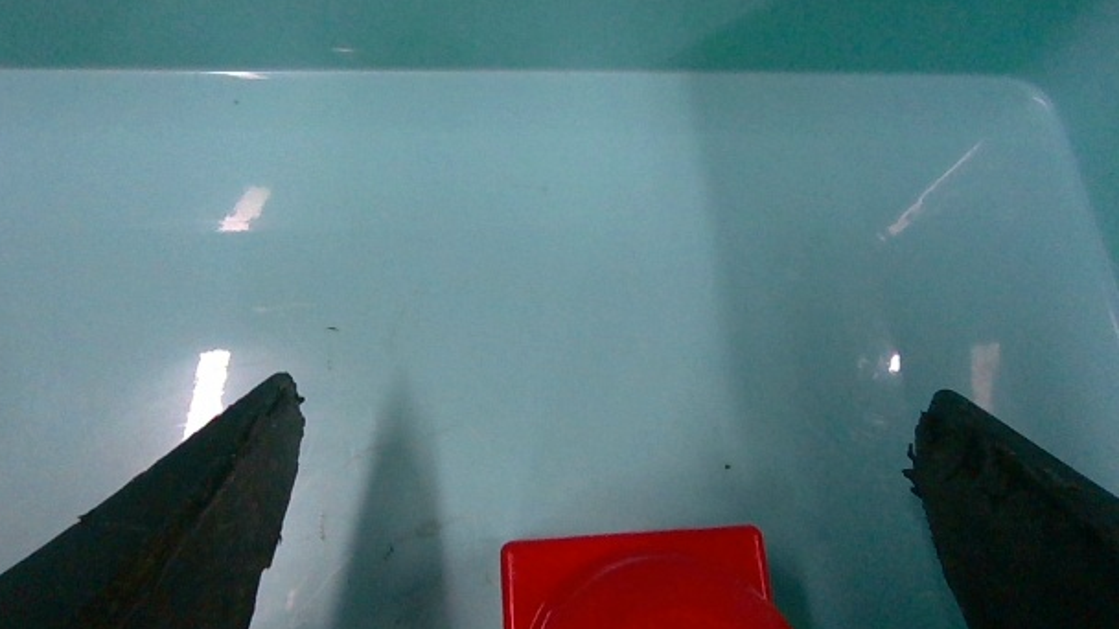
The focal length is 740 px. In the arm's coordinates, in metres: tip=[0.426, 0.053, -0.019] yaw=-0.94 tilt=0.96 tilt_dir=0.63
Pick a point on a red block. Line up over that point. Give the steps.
Red block: pixel (646, 602)
Where the gripper would land: (595, 437)
Error right in the image: about 0.002 m
Error up in the image: about -0.024 m
Image right, in the arm's axes = (cos(yaw), sin(yaw)) = (cos(-0.94), sin(-0.94)) = (0.590, -0.808)
Image up, in the arm's axes = (-sin(yaw), cos(yaw)) = (0.808, 0.590)
Move = error right * image right + error up * image up = 0.002 * (0.590, -0.808) + (-0.024) * (0.808, 0.590) = (-0.018, -0.016) m
Target = tip + move = (0.426, 0.053) + (-0.018, -0.016) = (0.408, 0.037) m
Length of the move = sqrt((-0.018)^2 + (-0.016)^2) = 0.024 m
Already lined up (within 0.02 m)? 0.024 >= 0.02, so no
